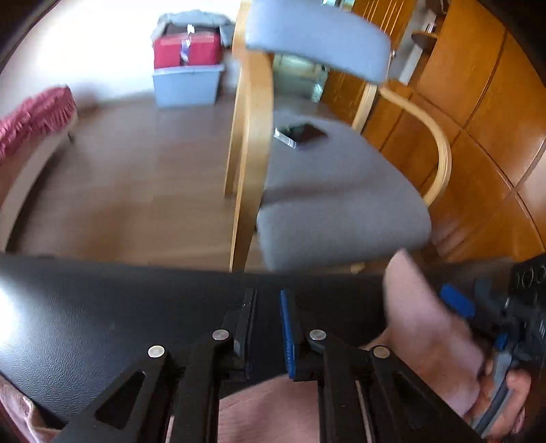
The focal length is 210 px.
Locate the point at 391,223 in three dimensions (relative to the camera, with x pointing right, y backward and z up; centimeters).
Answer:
(25.0, -37.1, 2.7)

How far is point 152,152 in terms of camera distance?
1.064 metres

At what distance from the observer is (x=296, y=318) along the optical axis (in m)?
0.088

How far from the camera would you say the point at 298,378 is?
6.4 centimetres

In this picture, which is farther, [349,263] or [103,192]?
[103,192]

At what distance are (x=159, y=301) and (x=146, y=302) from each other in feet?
0.034

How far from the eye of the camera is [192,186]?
964 mm

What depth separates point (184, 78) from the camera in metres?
1.211

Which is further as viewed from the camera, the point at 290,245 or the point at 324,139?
the point at 324,139

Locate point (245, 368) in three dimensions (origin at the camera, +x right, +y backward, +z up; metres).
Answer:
(-0.008, -0.065, -0.048)

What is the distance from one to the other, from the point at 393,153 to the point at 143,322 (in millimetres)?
1416

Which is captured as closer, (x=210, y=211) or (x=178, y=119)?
(x=210, y=211)

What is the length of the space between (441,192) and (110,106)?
2.579m

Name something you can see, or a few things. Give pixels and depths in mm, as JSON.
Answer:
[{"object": "grey armchair", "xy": [341, 204], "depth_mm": 361}]

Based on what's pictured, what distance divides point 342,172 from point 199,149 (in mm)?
1001

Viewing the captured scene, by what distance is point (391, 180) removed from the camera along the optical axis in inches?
18.24

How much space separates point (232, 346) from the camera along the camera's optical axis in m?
0.075

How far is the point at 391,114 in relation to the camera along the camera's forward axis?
1.008 meters
